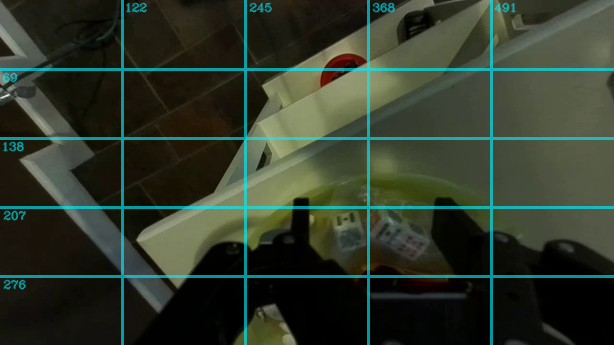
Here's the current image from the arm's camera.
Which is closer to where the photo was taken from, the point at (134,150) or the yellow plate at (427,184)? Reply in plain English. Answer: The yellow plate at (427,184) sits closer.
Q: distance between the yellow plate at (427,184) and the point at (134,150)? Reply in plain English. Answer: The distance is about 100.6 cm.
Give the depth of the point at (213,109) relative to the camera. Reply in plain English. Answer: It's about 98.8 cm away.
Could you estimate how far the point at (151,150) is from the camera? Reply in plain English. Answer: Somewhere near 101.6 cm.
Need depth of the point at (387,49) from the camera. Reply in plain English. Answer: Approximately 79.5 cm.
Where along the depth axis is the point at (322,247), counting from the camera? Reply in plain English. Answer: Roughly 21.1 cm.
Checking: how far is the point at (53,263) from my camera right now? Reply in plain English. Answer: 85.6 cm or so.
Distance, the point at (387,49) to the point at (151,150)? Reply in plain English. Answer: ~70.2 cm
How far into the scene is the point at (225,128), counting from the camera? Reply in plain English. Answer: Somewhere near 98.3 cm.
